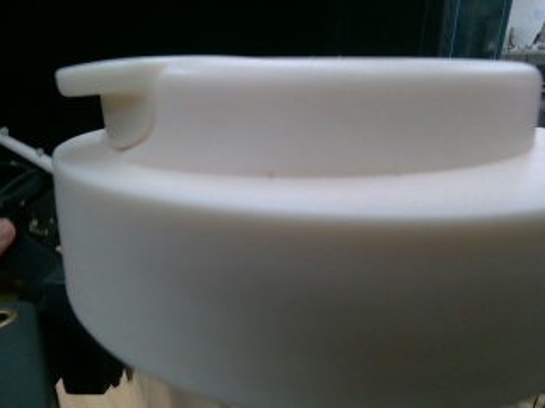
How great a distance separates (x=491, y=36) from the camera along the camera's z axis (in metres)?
1.64

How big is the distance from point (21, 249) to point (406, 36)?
4.529 feet

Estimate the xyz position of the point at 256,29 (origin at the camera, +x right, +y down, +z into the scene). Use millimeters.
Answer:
(-57, -612, 1294)

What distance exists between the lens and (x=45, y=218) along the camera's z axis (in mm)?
307

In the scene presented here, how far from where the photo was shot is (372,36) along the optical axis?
1.41 metres

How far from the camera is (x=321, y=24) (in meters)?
1.49

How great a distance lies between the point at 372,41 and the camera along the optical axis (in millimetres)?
1412

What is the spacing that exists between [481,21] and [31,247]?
1.86 m

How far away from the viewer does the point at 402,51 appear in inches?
52.45

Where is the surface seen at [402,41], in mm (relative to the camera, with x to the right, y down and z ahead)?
(469, -585, 1325)

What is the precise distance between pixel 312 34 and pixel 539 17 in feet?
13.02

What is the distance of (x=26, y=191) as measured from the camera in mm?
288

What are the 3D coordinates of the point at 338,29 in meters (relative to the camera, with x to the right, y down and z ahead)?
(0.259, -0.691, 1.459)

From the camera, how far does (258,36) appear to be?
1.31 metres

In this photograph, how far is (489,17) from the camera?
158.9 centimetres
